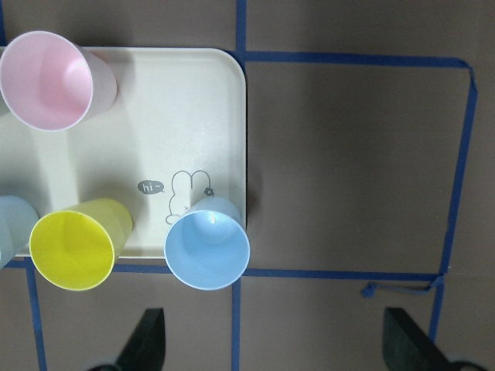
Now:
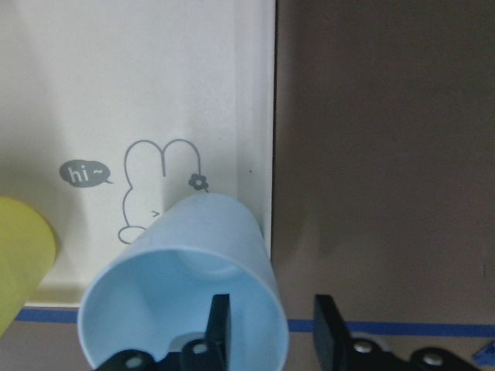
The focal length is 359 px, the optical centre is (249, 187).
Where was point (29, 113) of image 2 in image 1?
[126, 157]
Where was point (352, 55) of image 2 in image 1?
[282, 132]
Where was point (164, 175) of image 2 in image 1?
[191, 188]
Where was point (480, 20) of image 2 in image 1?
[340, 117]
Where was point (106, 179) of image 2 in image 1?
[161, 190]
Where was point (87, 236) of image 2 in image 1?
[149, 221]
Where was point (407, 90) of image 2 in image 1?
[309, 148]
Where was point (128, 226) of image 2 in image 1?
[171, 214]
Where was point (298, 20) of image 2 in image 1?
[257, 116]
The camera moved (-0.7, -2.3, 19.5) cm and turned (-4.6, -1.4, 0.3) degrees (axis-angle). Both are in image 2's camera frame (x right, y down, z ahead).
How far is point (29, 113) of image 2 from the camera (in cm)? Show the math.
Same point in image 1: (126, 157)
Lens distortion: small
Corrected for the turn = (126, 157) rotated by (4.6, 1.4, -0.3) degrees = (134, 129)
Disparity in x = 134 − 29 = 105 px
Pixels from centre = 134 − 249 = -115 px
Depth = (focal length × move right − pixels from centre × move ahead) ÷ disparity = (359 × (-0.7) − (-115) × 19.5) ÷ 105 = (-251.3 − (-2242.5)) ÷ 105 = 1991.2 ÷ 105 = 19.0 cm
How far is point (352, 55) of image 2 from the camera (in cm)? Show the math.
Same point in image 1: (282, 132)
Lens distortion: small
Corrected for the turn = (282, 132) rotated by (4.6, 1.4, -0.3) degrees = (291, 102)
Disparity in x = 291 − 352 = -61 px
Pixels from centre = 291 − 249 = 42 px
Depth = (focal length × move right − pixels from centre × move ahead) ÷ disparity = (359 × (-0.7) − 42 × 19.5) ÷ (-61) = (-251.3 − 819) ÷ (-61) = -1070.3 ÷ (-61) = 17.5 cm
